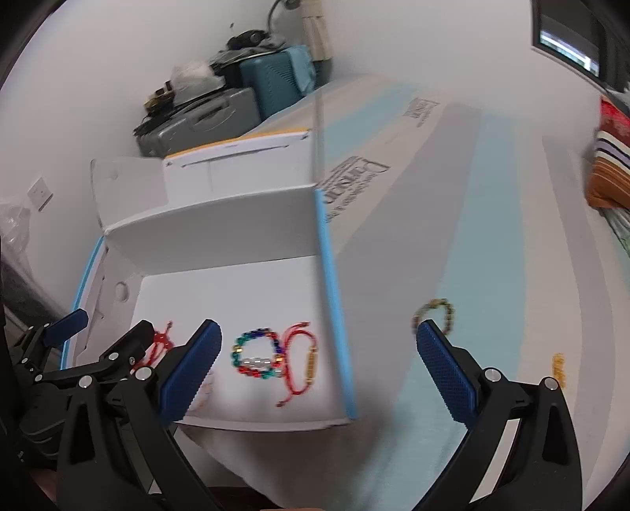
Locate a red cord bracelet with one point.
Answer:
[303,360]

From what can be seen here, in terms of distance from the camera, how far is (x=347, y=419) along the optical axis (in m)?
0.125

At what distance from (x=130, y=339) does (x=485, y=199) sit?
0.590 m

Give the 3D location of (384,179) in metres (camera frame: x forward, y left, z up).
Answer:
(0.477, -0.130, 0.160)

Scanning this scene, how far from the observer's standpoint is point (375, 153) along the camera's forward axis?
558mm

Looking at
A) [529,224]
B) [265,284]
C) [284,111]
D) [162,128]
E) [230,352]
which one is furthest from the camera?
[284,111]

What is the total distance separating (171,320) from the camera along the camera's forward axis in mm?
295

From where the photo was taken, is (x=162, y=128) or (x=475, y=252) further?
(x=162, y=128)

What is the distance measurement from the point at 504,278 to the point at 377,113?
2.271ft

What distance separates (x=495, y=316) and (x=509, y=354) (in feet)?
0.193

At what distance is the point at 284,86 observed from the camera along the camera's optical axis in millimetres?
845

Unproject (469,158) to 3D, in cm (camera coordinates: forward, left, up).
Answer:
(53.7, -40.7, 27.0)

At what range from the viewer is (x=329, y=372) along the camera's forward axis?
24.7cm

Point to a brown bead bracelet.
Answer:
(435, 317)

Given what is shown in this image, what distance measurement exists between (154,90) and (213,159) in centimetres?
63.4

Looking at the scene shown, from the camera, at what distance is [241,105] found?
74.2 cm

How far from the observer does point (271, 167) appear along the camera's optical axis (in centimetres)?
46.2

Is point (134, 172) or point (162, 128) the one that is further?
point (162, 128)

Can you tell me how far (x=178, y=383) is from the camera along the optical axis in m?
0.065
